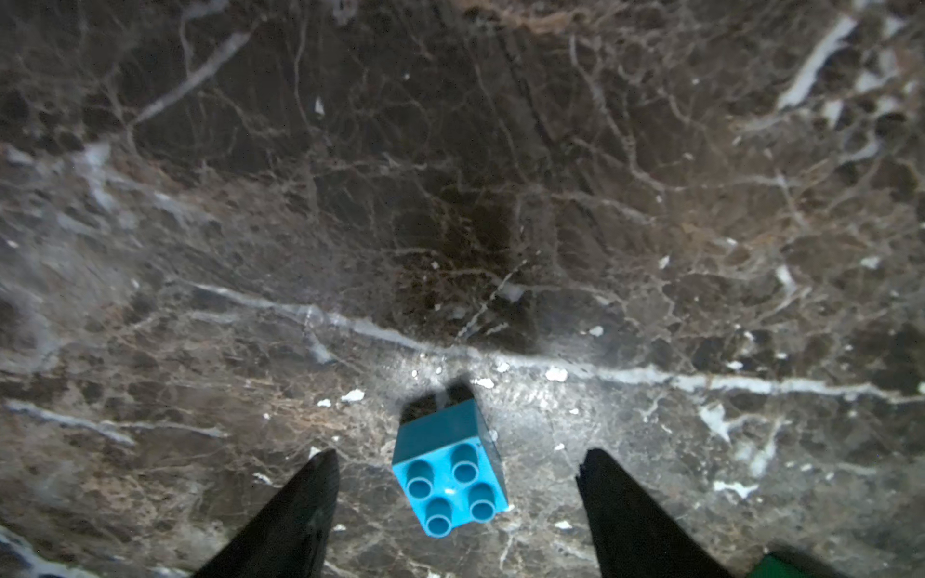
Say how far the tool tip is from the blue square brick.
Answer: 1.4 centimetres
